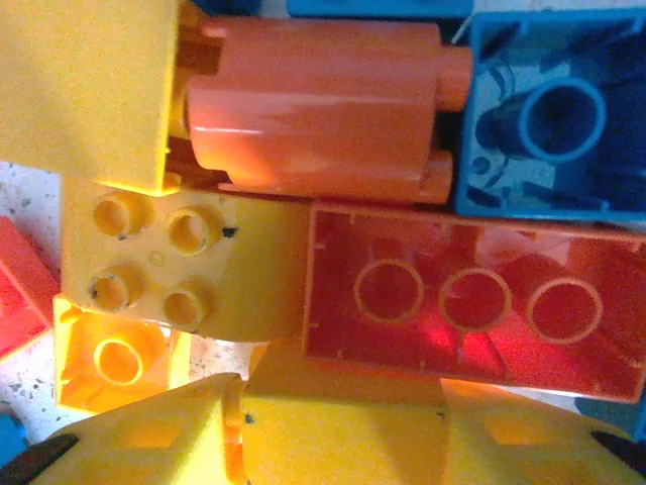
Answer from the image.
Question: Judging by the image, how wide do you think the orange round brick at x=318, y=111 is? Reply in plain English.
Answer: The width of the orange round brick at x=318, y=111 is 1.5 inches.

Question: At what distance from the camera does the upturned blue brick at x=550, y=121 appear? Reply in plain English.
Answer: Along the camera's viewing axis, the upturned blue brick at x=550, y=121 is 2.9 inches out.

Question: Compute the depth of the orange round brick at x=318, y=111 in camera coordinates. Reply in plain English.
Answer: The range from the camera to the orange round brick at x=318, y=111 is 2.4 inches.

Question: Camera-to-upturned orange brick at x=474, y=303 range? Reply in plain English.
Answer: The picture puts the upturned orange brick at x=474, y=303 at a depth of 3.1 inches.

